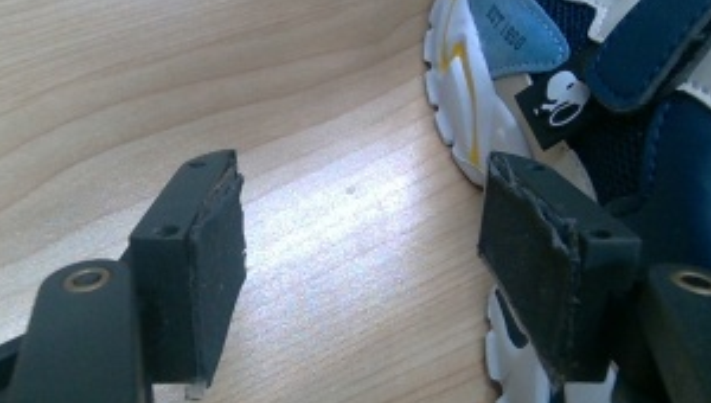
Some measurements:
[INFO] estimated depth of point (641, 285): 7.5 centimeters
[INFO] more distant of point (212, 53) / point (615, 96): point (212, 53)
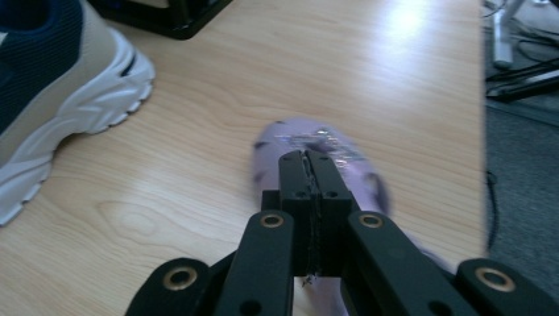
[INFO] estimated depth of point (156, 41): 29.1 centimeters
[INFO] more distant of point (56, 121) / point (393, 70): point (393, 70)
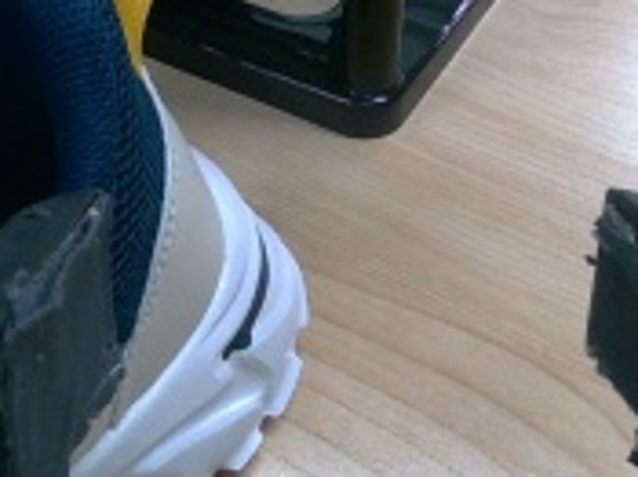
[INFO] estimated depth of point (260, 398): 16.4 centimeters
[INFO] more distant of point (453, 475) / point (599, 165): point (599, 165)
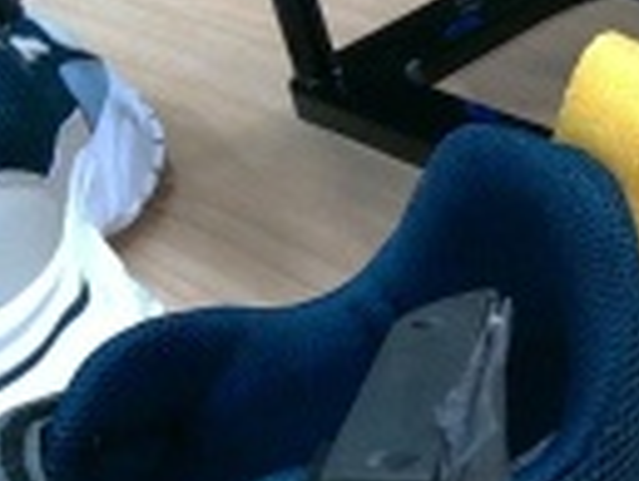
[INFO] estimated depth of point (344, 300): 18.9 centimeters
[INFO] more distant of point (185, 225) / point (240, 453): point (185, 225)
